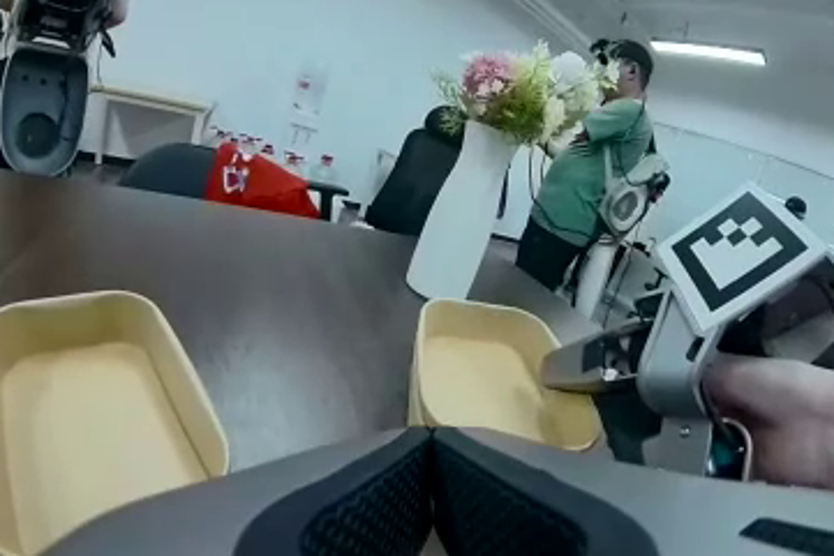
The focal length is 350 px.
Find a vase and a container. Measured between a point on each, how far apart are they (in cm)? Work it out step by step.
Vase: at (463, 213), depth ≈ 42.9 cm
Container: at (479, 356), depth ≈ 30.1 cm
Offset in the image plane ≈ 14.3 cm
Depth offset = 42.9 − 30.1 = 12.8 cm
Distance = √(offset in the image plane² + depth offset²) = √(14.3² + 12.8²) = 19.2 cm
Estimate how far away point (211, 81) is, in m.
2.379
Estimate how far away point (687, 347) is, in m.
0.126
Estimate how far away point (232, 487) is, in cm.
6.6
